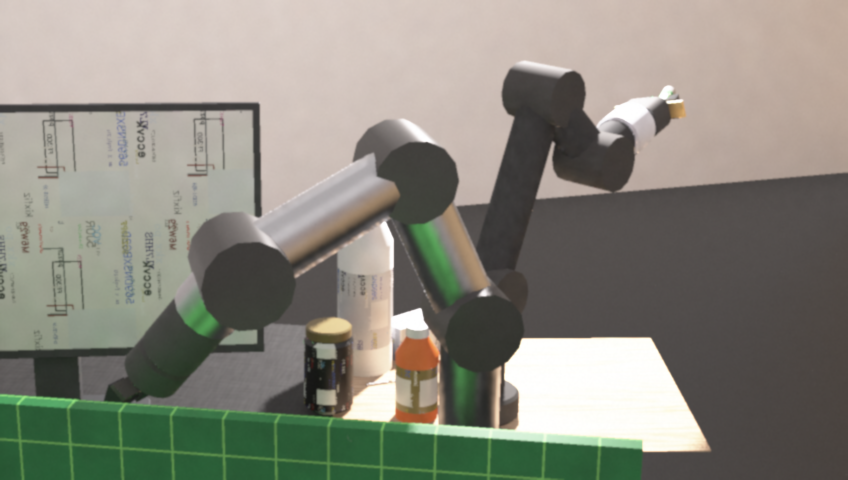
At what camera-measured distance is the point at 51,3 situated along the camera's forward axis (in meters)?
4.43

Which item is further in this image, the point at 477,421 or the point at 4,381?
the point at 4,381

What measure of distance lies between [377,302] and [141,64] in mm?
2784

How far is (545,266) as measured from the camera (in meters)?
4.50

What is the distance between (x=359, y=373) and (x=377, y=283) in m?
0.13

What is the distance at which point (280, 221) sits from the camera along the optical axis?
1502 mm

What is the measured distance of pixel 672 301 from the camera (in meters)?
4.23

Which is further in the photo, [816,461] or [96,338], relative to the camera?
[816,461]

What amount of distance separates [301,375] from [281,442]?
0.67 meters

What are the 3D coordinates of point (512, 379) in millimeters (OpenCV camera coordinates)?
(122, 193, 2025)

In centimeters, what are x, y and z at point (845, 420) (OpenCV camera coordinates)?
(100.3, 42.9, 348.2)

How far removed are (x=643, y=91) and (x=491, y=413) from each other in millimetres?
3623

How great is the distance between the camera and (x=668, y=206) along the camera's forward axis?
512.8 centimetres

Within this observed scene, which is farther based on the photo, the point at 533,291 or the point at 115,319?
the point at 533,291

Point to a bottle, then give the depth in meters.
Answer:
(368, 299), 1.989 meters

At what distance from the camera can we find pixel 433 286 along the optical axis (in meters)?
1.66

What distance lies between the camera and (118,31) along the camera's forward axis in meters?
4.52

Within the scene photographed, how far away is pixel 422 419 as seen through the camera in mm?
1882
